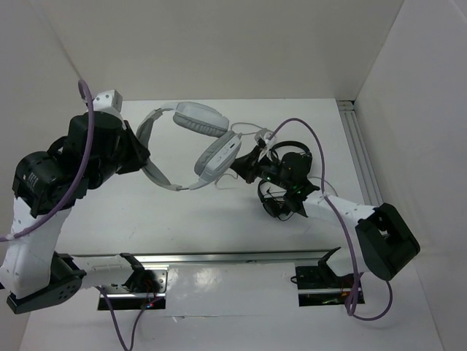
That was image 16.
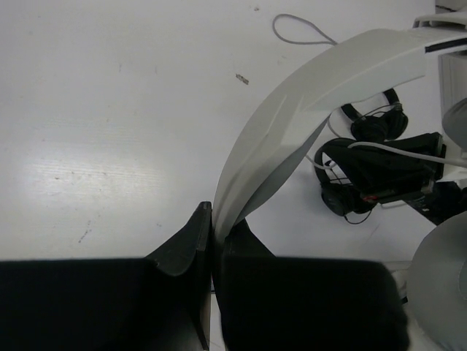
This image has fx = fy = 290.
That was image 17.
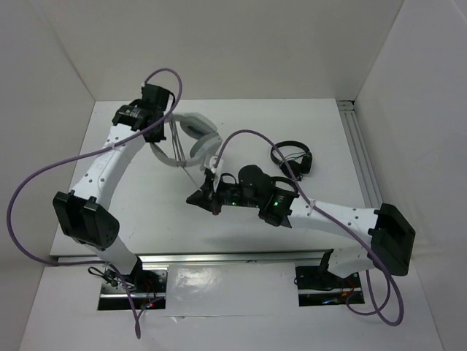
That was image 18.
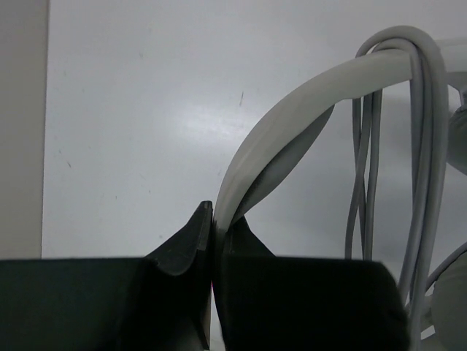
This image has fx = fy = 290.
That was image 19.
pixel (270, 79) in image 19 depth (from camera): 36cm
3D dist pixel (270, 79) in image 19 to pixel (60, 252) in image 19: 43cm
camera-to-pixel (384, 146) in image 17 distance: 35cm
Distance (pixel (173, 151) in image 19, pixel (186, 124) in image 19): 4cm
